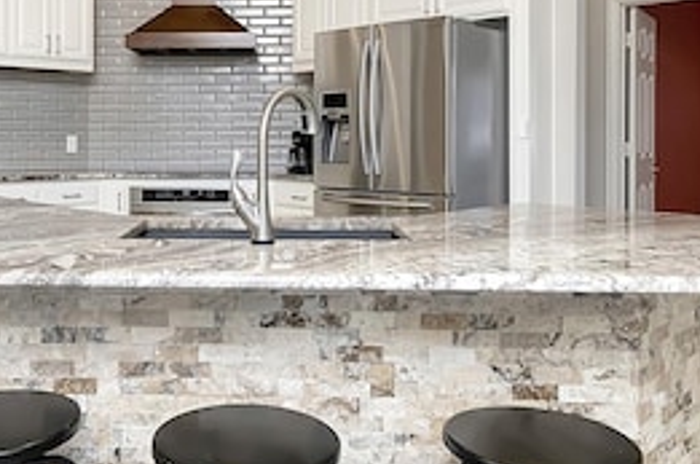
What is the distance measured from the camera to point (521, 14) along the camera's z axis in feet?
13.5

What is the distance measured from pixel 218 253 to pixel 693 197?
20.5 feet

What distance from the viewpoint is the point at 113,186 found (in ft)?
16.1

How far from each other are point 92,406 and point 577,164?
10.8ft

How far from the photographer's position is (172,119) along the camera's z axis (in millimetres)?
5446

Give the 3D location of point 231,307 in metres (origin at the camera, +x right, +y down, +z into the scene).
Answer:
(-0.25, 0.15, 1.71)

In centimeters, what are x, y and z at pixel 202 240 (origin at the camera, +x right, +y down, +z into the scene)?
(-38, 2, 205)

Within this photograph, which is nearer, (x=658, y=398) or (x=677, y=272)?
(x=677, y=272)

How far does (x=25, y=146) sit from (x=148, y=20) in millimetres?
1167

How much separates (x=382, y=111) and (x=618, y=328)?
2.63m

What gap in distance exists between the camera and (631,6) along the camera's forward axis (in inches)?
204

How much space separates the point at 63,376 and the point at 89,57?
150 inches

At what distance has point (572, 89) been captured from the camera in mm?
4348

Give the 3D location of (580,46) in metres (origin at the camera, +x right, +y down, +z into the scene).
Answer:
(1.16, -0.97, 4.33)

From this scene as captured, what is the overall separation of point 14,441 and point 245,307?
20.5 inches

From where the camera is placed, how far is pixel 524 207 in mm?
2871

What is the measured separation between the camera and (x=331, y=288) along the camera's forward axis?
4.55 ft

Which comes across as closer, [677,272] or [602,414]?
[677,272]

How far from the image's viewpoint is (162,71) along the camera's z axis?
5.39 m

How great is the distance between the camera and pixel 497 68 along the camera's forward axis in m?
4.25
